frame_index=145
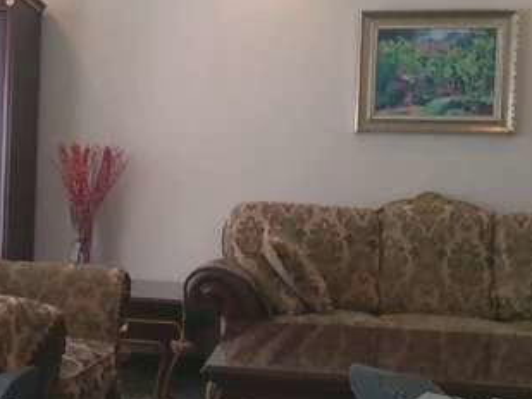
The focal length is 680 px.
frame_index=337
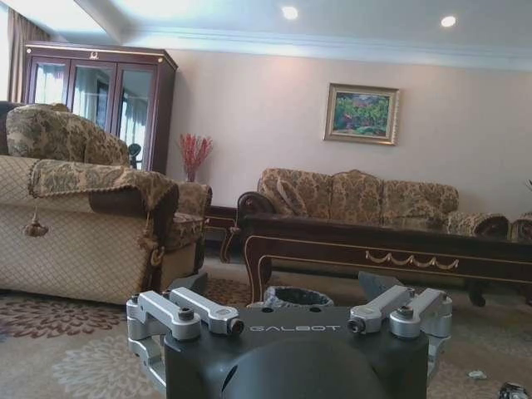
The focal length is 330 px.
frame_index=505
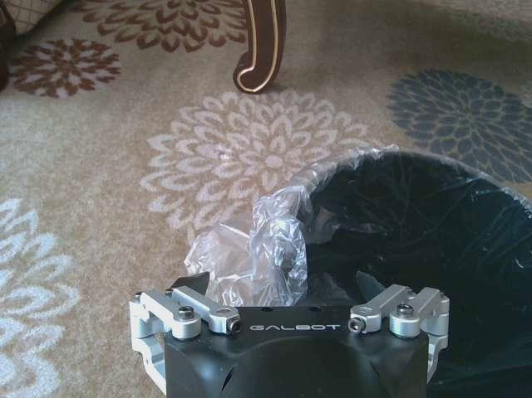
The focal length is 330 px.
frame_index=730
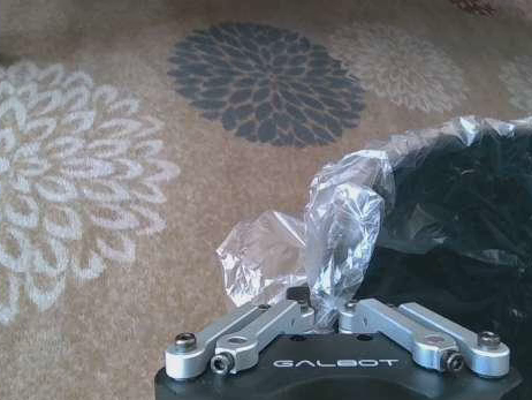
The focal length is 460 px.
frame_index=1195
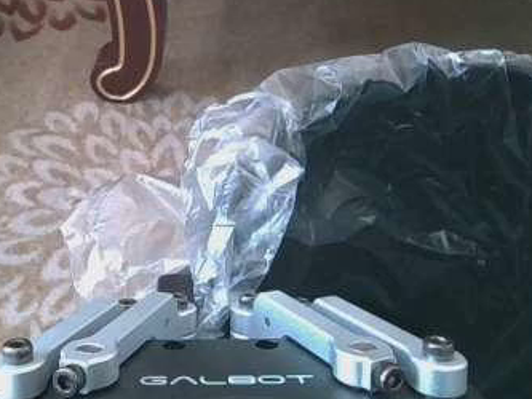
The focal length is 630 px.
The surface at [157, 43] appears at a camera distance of 0.80 m.
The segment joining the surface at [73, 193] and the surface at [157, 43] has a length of 0.23 m.
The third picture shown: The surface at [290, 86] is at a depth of 0.74 m.
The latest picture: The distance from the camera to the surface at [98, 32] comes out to 0.96 m.
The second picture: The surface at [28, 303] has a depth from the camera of 1.53 m.
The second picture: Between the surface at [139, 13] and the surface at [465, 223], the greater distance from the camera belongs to the surface at [139, 13].
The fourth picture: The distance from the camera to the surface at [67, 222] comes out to 0.58 m.
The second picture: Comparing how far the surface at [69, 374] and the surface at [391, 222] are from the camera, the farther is the surface at [391, 222].
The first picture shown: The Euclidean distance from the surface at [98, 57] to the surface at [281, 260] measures 1.73 m.
